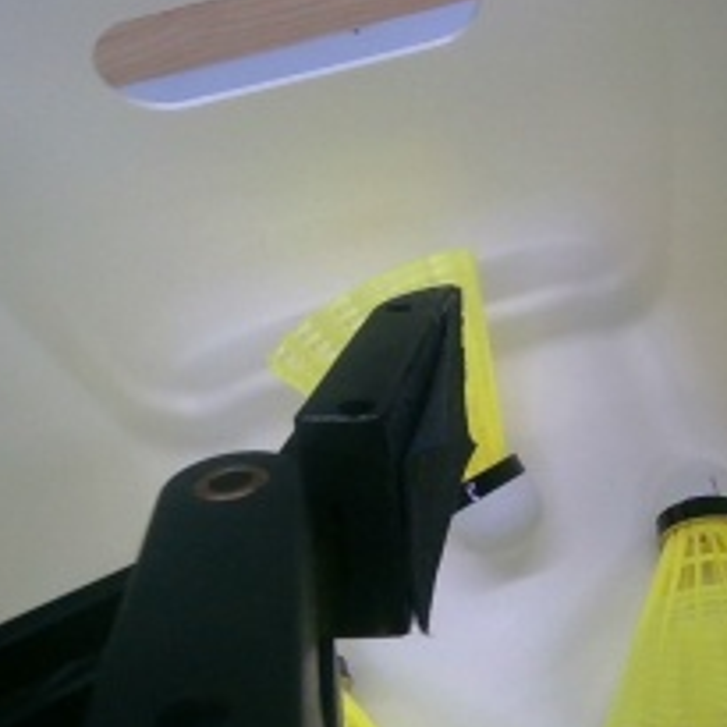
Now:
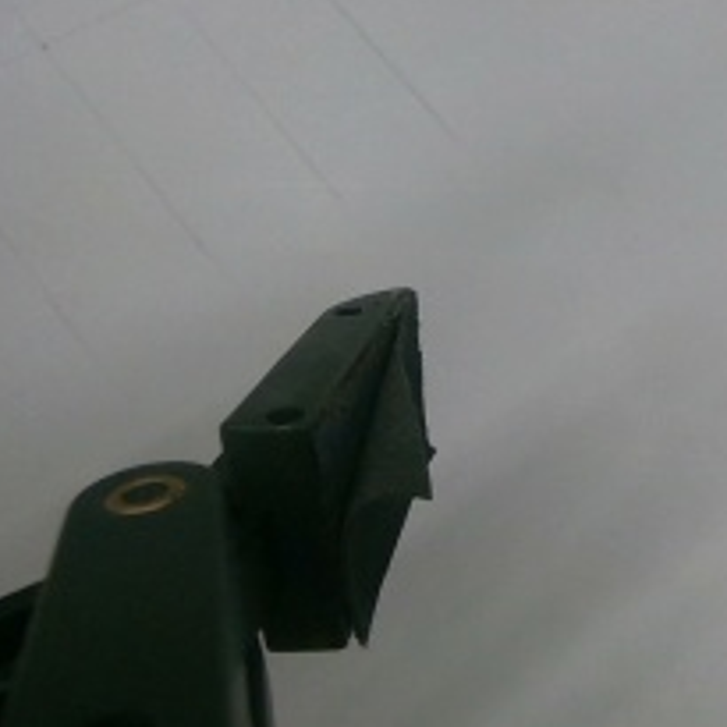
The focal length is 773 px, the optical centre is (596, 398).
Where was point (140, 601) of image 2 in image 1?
on the gripper
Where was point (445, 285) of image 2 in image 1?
out of view
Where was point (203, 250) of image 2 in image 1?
out of view
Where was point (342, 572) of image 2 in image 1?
on the gripper
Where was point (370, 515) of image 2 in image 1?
on the gripper
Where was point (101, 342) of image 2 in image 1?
out of view
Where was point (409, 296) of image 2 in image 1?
on the gripper
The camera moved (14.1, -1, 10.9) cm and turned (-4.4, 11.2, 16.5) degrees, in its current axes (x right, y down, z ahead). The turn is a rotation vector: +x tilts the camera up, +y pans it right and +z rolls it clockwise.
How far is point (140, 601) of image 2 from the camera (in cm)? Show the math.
Same point in image 1: it moves with the camera, so can't triangulate
Estimated depth ≈ 6.1 cm
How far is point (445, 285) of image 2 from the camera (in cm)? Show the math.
Same point in image 1: out of view, so can't triangulate
Estimated depth ≈ 17.3 cm
